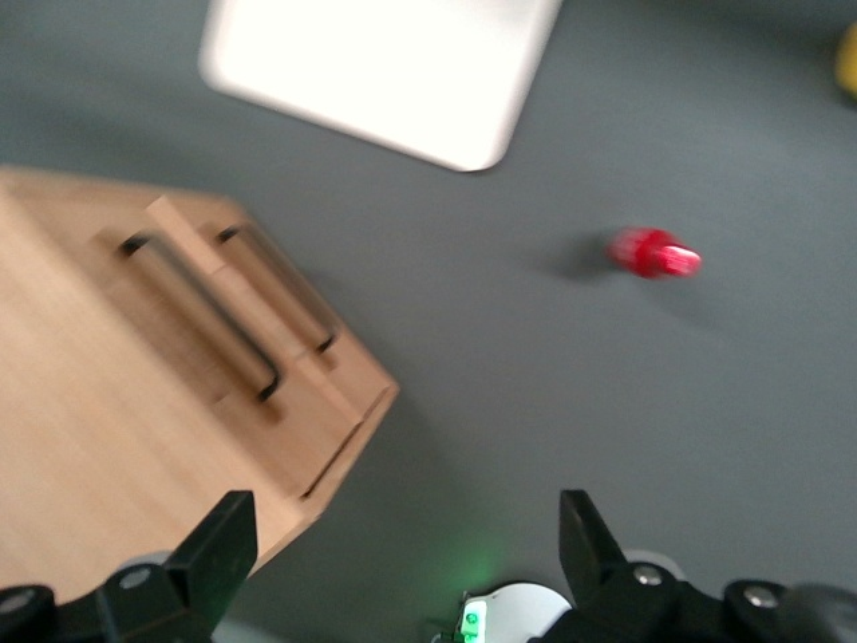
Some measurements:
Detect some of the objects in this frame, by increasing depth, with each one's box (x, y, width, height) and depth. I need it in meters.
- wooden drawer cabinet: [0, 167, 398, 433], 0.361 m
- red bottle: [608, 228, 94, 51], 0.522 m
- white tray: [200, 0, 361, 171], 0.614 m

